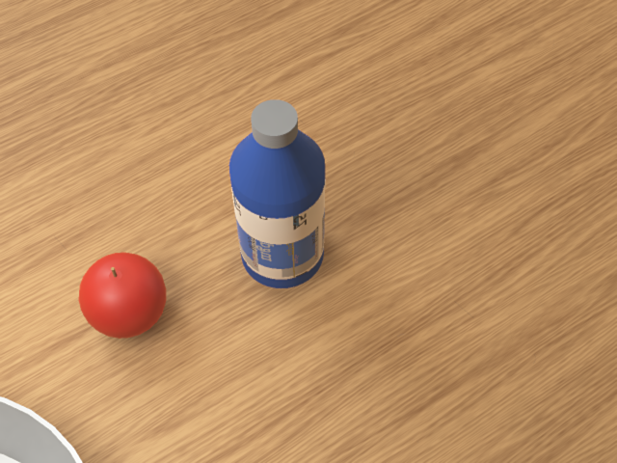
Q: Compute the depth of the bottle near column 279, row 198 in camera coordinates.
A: 0.596 m.
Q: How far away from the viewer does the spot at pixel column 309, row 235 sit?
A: 0.647 m.
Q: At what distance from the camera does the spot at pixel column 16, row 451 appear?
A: 0.617 m.
